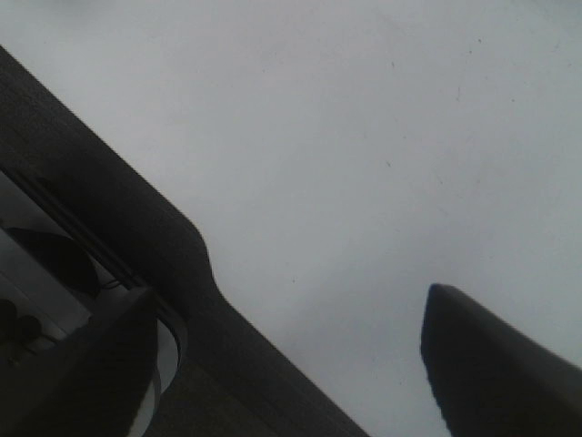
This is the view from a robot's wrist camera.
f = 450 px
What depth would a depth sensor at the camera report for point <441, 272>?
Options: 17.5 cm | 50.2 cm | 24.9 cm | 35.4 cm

35.4 cm

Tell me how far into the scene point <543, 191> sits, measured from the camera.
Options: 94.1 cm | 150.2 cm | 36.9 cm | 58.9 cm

36.9 cm

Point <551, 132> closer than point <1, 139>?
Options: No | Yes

Yes

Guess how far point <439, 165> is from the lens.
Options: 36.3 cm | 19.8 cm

36.3 cm

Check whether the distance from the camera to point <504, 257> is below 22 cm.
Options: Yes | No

No

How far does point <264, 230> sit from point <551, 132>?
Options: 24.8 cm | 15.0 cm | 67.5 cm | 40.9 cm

24.8 cm

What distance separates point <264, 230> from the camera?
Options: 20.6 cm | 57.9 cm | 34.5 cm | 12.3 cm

34.5 cm

